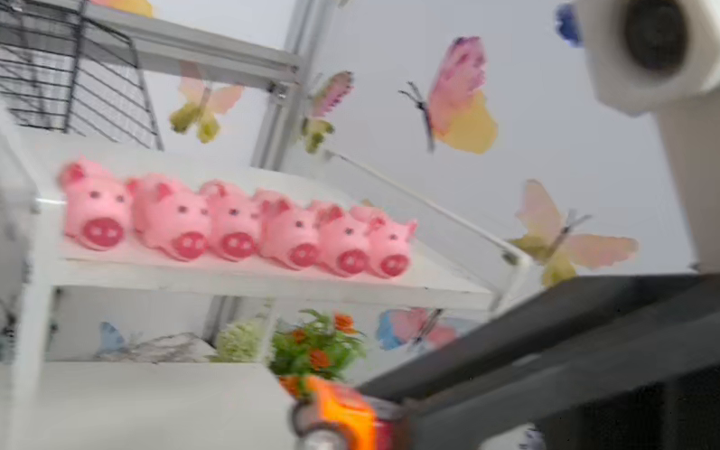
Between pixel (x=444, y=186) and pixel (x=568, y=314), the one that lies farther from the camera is pixel (x=444, y=186).
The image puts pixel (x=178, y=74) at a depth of 71.5 cm.
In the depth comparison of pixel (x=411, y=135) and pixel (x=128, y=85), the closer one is pixel (x=128, y=85).
